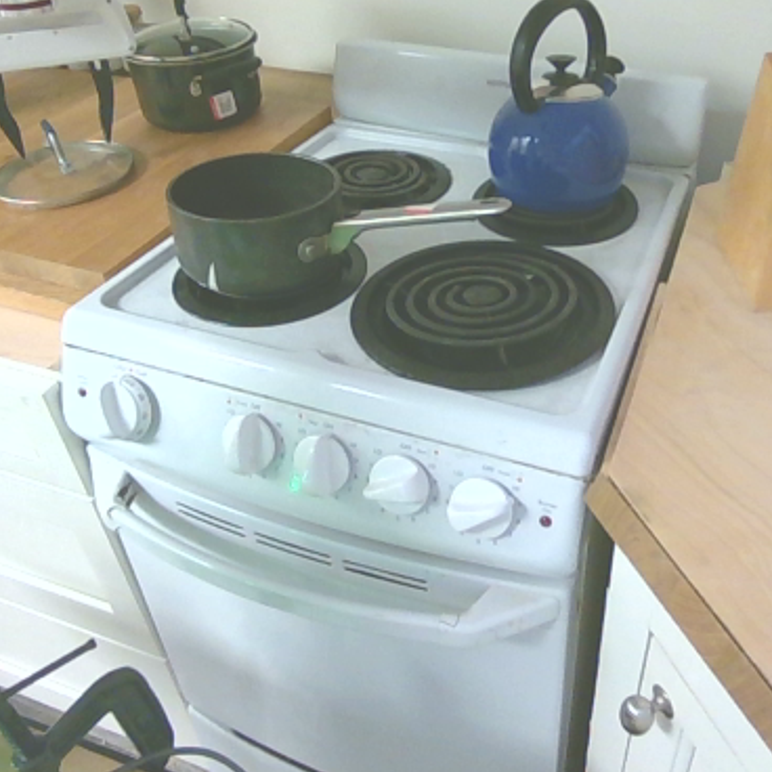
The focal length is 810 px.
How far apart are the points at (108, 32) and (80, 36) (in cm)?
2.8
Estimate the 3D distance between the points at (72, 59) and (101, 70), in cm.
3.1
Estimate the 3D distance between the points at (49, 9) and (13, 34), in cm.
4.5
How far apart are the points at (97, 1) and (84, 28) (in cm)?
3.4
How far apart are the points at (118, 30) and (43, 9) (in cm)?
7.4
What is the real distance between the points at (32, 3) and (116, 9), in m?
0.079
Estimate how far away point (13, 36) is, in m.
0.852
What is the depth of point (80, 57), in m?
0.886
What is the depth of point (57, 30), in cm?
86.5
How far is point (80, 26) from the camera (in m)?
0.872
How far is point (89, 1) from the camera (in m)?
0.857
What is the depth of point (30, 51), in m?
0.864
